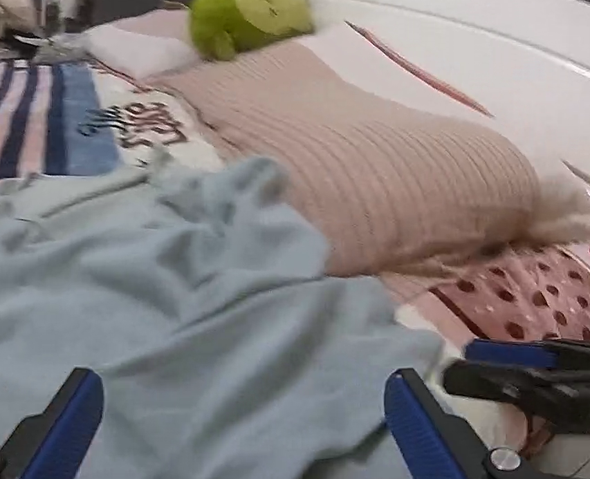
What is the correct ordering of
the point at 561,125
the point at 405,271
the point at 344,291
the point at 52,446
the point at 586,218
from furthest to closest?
the point at 561,125
the point at 586,218
the point at 405,271
the point at 344,291
the point at 52,446

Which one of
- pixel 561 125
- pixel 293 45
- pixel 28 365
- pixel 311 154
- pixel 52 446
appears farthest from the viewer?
pixel 293 45

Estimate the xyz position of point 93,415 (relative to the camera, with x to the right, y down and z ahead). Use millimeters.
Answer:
(-50, 45, 92)

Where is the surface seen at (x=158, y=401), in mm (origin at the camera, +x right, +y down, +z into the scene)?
(-64, 78, 185)

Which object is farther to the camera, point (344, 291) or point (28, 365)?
point (344, 291)

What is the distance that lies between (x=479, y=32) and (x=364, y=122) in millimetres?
392

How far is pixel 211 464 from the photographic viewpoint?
170 mm

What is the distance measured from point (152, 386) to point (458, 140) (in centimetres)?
37.7

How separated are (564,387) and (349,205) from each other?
0.224m

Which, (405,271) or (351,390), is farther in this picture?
(405,271)

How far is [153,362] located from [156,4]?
1.506 meters

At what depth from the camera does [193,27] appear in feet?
2.408

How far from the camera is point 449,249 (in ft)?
1.178

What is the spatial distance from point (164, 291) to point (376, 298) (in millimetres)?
144

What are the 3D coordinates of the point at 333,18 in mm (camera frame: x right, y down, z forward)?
(101, -516, 893)

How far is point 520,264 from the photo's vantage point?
39.5 centimetres

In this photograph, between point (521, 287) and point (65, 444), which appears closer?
point (65, 444)

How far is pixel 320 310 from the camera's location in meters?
0.239

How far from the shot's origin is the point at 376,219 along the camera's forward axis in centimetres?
33.4

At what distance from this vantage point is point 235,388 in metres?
0.192

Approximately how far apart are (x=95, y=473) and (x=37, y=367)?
74 millimetres

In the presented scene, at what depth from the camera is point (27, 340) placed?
0.664ft

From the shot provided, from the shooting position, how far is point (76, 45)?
1.010 metres
